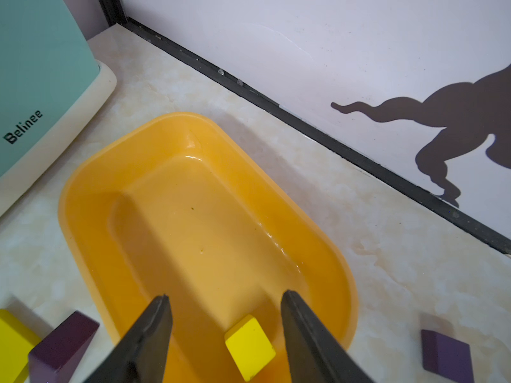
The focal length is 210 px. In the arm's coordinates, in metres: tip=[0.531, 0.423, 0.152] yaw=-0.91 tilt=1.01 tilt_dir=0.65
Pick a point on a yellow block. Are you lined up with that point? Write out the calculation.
Yellow block: at (0, 342)
Where the gripper would land, going straight down: (223, 315)
Error right in the picture ~ -0.191 m
Error up in the picture ~ -0.021 m
Picture right, in the arm's axes = (cos(yaw), sin(yaw)) = (cos(-0.91), sin(-0.91)) = (0.614, -0.790)
Picture up, in the arm's axes = (-sin(yaw), cos(yaw)) = (0.790, 0.614)
Move = error right * picture right + error up * picture up = -0.191 * (0.614, -0.790) + (-0.021) * (0.790, 0.614) = (-0.134, 0.138) m
Goal = tip + move = (0.531, 0.423) + (-0.134, 0.138) = (0.397, 0.561) m
Length of the move = sqrt((-0.134)**2 + 0.138**2) = 0.192 m
Lined up (within 0.02 m)? 0.192 >= 0.02, so no
